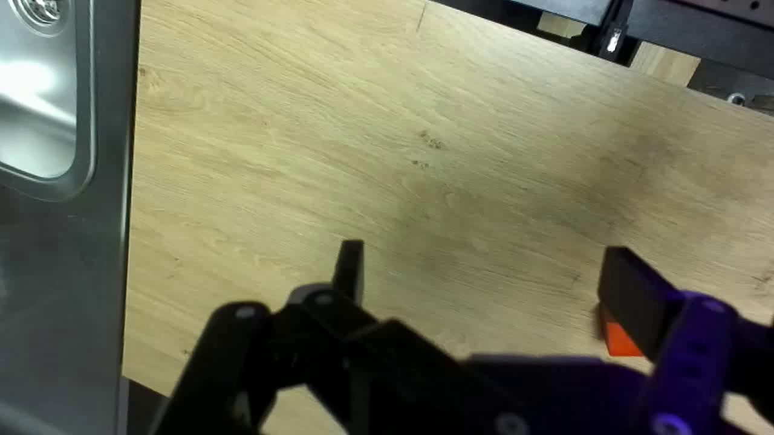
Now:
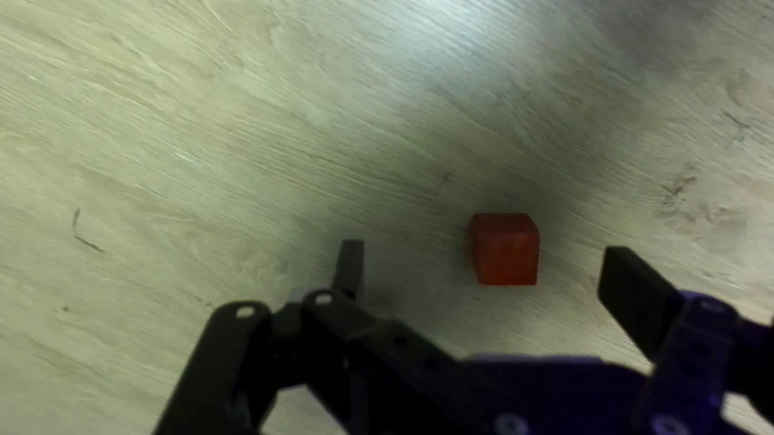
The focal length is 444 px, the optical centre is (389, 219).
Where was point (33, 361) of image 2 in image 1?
[299, 399]
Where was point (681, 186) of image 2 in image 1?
[769, 276]
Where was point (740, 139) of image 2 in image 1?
out of view
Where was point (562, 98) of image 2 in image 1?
[660, 222]
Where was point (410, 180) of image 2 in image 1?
[548, 281]
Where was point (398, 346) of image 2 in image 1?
on the gripper
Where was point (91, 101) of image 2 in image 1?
[334, 245]
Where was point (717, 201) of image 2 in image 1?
out of view
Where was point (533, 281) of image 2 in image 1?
hidden
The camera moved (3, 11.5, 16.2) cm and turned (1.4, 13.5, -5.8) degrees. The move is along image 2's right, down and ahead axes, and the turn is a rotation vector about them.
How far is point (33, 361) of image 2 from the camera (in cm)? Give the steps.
In image 1: (299, 399)
Lens distortion: small
Without the rotation = (299, 399) rotated by (-1.4, -13.5, 5.8) degrees = (160, 411)
Disparity in x = 160 − 33 = 127 px
Pixels from centre = 160 − 389 = -229 px
Depth = (focal length × move right − pixels from centre × move ahead) / disparity = (444 × 3 − (-229) × 16.2) / 127 = (1332 − (-3709.8)) / 127 = 5041.8 / 127 = 39.7 cm
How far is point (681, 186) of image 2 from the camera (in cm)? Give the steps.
In image 1: (769, 276)
Lens distortion: small
Without the rotation = (769, 276) rotated by (-1.4, -13.5, 5.8) degrees = (610, 306)
Disparity in y = 306 − 186 = 120 px
Pixels from centre = 306 − 219 = 87 px
Depth = (focal length × move down − pixels from centre × move ahead) / disparity = (444 × 11.5 − 87 × 16.2) / 120 = (5106 − 1409.4) / 120 = 3696.6 / 120 = 30.8 cm
